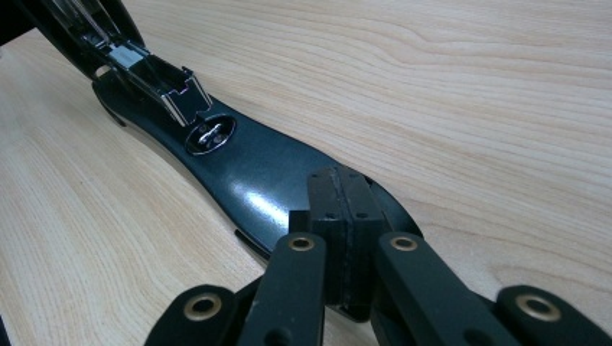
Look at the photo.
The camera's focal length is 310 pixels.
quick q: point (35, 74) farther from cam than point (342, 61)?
Yes
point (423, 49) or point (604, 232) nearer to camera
Point (604, 232) is closer to the camera.
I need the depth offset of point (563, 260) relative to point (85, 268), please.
Close to -4.0 centimetres.
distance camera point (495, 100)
14.9 centimetres or so.
